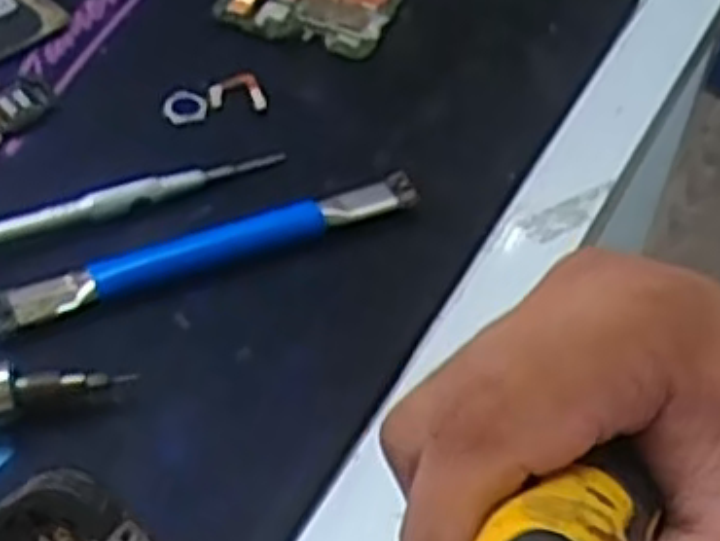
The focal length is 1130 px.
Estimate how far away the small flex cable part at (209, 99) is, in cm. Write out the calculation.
Opposite edges: (161, 108), (264, 90)
Physical span ≈ 3.8 cm
Span in the image = √((264 − 161)² + (108 − 90)²) = 105 px
Depth = focal length × physical span / span in the image = 1130 × 3.8 / 105 = 40.9 cm
